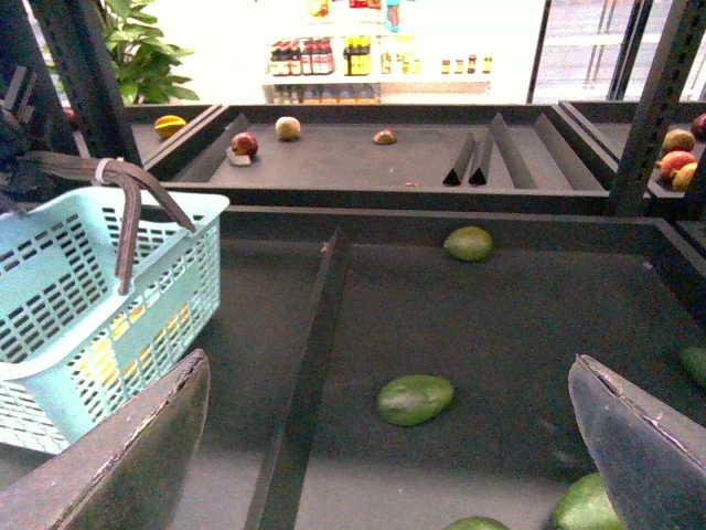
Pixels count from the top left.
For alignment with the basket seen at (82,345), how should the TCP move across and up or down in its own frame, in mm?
left: 252 millimeters / down: 184 millimeters
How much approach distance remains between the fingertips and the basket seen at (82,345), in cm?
22.8 centimeters
